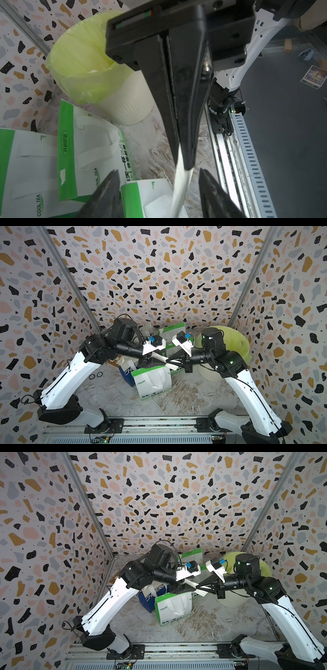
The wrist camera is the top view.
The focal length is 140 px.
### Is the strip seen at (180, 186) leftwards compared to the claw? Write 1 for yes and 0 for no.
0

